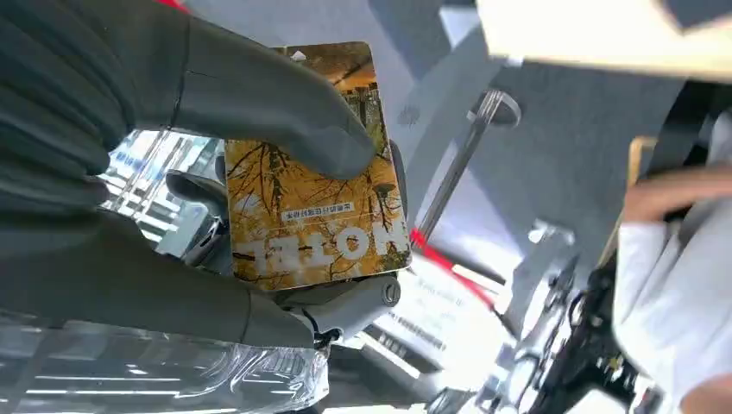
I want to know how far the spot at 589,55 is from the spot at 578,334.
Options: 343.0 centimeters | 166.9 centimeters | 705.0 centimeters
166.9 centimeters
Is the spot at 578,334 out past 300 centimeters from the camera?
Options: No | Yes
No
Find the distance between the spot at 681,196 and the spot at 665,159.
Options: 8.2 centimeters | 4.5 centimeters
8.2 centimeters
depth of the spot at 681,196
Options: 100.7 centimeters | 66.5 centimeters | 44.0 centimeters
66.5 centimeters
Estimate how far from the lens the spot at 589,55 is.
Options: 90.1 centimeters | 19.0 centimeters | 41.4 centimeters | 196.2 centimeters
41.4 centimeters
Say the depth of the spot at 527,387.
Options: 77.3 centimeters | 165.6 centimeters | 354.6 centimeters
165.6 centimeters
From the camera, how far is the spot at 665,159?
Options: 70.5 centimeters | 261.5 centimeters | 135.7 centimeters
70.5 centimeters
